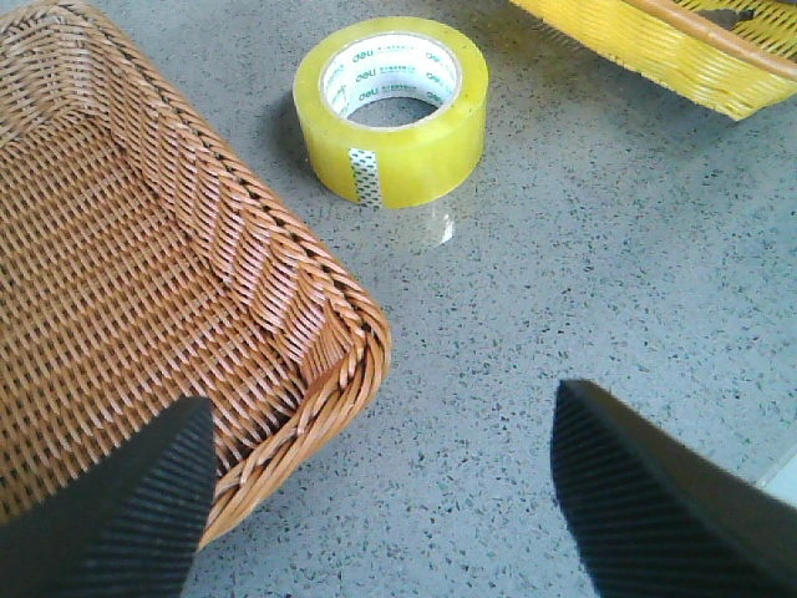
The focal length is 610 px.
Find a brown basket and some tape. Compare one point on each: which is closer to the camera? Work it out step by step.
Brown basket: pixel (162, 280), depth ≈ 32.7 cm
Tape: pixel (394, 56), depth ≈ 38.2 cm
Comparison: 32.7 < 38.2
Closer to the camera: brown basket
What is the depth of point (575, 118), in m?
0.38
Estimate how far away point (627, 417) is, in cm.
9.3
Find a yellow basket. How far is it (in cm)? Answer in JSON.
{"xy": [737, 71], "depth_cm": 32.0}
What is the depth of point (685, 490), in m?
0.07
